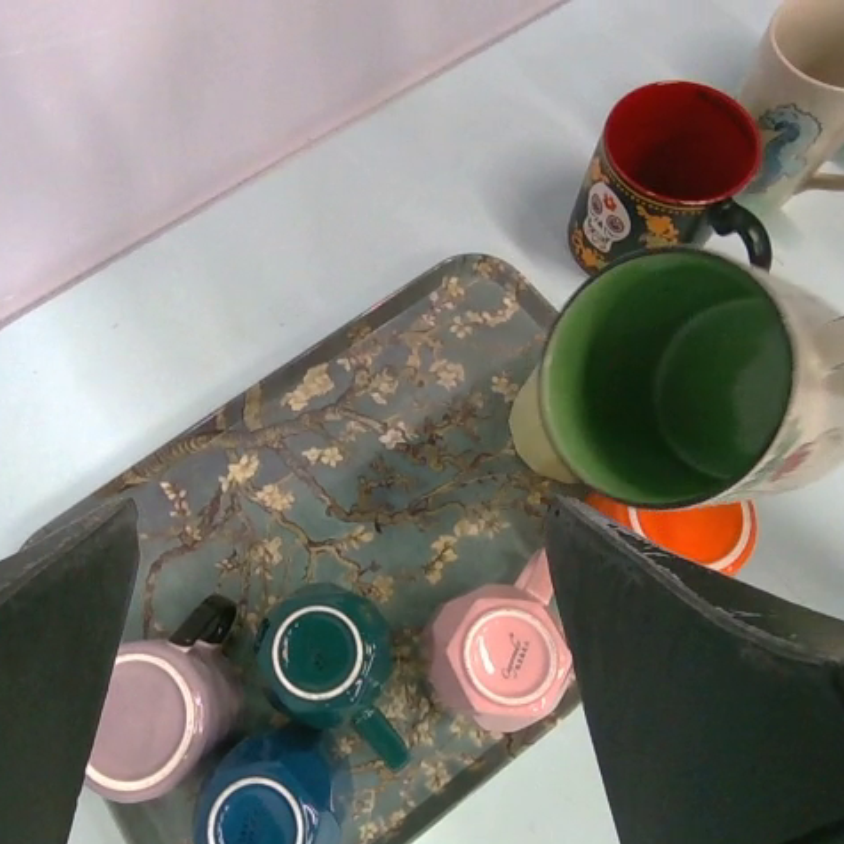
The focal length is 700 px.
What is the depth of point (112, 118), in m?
0.483
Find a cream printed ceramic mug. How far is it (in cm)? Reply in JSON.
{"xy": [823, 39], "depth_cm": 48.2}
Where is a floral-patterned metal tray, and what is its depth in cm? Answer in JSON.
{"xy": [365, 471], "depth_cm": 50.5}
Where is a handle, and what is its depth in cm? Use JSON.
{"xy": [727, 217], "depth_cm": 45.6}
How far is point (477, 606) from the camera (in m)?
0.365
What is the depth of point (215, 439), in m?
0.521
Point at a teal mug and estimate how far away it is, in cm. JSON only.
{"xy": [326, 656], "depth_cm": 35.7}
